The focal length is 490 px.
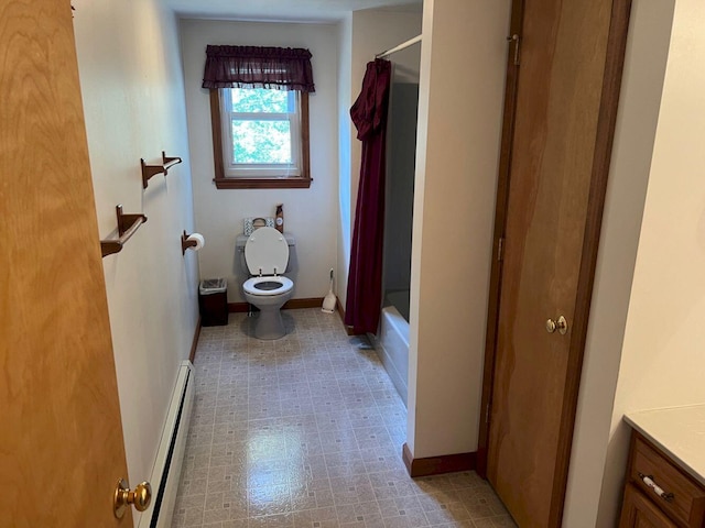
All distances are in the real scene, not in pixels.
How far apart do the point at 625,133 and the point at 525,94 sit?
1.81ft

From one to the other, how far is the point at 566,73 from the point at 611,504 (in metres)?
1.28

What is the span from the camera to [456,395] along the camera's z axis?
7.27 feet

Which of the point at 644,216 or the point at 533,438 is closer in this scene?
the point at 644,216

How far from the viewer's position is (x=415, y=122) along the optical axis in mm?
3475

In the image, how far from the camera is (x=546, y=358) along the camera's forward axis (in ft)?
5.49

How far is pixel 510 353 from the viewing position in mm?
1947

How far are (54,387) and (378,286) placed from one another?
2842mm

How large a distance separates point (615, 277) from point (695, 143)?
37cm

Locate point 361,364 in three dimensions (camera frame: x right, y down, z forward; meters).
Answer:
(0.06, 0.69, 3.39)

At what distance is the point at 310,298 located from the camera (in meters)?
4.45

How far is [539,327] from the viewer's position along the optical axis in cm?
172

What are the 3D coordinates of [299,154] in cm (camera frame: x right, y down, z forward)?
(-45, -92, 414)

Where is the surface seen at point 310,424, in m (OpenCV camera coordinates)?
(-0.23, 0.87, 2.70)

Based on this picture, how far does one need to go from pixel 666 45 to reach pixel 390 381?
2.43 m

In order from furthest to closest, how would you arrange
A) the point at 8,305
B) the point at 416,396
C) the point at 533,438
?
the point at 416,396
the point at 533,438
the point at 8,305

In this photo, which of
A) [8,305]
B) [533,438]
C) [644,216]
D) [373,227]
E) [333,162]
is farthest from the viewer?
[333,162]

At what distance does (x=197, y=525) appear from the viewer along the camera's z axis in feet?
6.53

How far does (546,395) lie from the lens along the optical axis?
5.53 ft

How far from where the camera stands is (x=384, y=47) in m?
3.38

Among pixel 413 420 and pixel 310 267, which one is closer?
pixel 413 420

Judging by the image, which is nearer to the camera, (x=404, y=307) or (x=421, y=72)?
(x=421, y=72)

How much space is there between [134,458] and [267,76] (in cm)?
303
